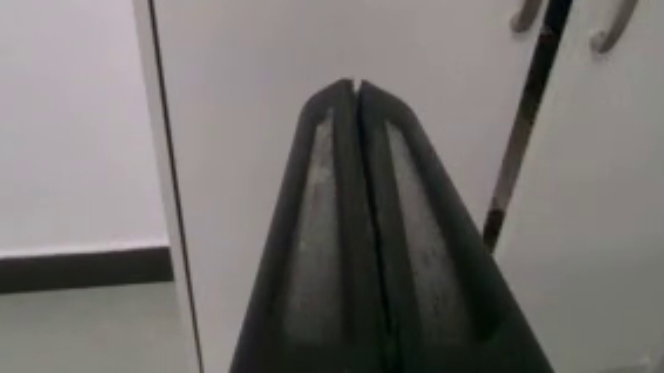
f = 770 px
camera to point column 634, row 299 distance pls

86.9 cm

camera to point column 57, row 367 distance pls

108.5 cm

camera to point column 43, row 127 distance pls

94.0 cm

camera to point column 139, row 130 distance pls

96.6 cm

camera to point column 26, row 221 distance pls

105.8 cm

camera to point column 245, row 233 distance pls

66.6 cm

